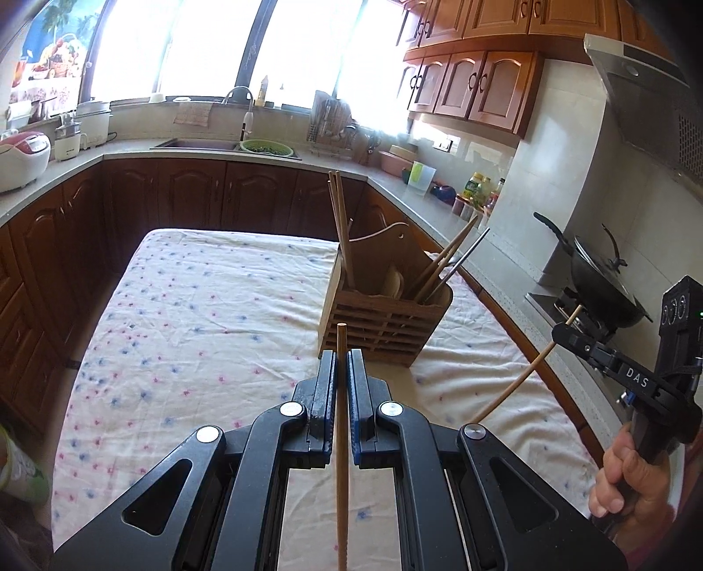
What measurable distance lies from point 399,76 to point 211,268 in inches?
75.11

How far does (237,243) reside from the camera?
53.5 cm

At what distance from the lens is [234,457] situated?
0.057 meters

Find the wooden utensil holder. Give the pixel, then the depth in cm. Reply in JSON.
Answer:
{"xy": [387, 325], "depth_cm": 33.2}

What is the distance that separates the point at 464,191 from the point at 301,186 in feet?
2.825

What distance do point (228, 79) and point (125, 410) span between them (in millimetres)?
2020

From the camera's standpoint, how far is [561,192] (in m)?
0.637

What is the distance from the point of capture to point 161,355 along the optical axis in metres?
0.278

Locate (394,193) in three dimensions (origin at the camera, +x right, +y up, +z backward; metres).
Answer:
(0.251, 0.424, -1.141)

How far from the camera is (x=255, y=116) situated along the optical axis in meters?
1.409

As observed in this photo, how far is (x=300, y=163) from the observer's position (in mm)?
1203

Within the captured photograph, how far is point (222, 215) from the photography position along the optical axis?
1250mm

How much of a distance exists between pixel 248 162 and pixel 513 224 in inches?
46.22

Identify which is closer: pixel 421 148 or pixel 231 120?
pixel 231 120

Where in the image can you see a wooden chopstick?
[340, 439]

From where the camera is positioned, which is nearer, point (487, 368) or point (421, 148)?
point (487, 368)

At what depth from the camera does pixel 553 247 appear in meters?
0.689

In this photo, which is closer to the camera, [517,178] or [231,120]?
[517,178]

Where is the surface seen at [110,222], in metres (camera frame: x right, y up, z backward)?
(-1.226, 0.357, -1.043)
